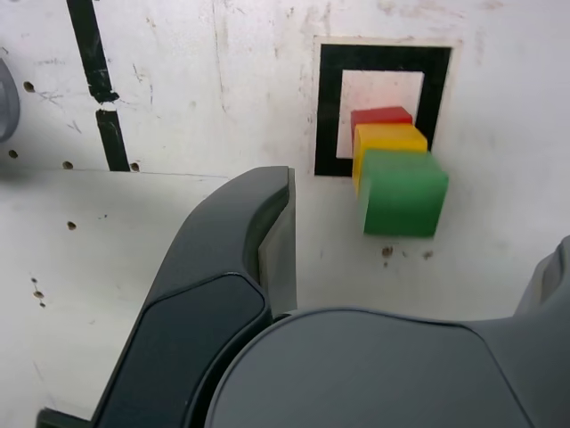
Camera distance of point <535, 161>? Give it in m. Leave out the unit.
0.284
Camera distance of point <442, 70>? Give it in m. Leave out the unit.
0.259
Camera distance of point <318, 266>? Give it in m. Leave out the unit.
0.350
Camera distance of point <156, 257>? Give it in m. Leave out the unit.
0.362
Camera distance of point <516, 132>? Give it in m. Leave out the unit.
0.275
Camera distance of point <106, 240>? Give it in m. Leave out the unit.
0.357
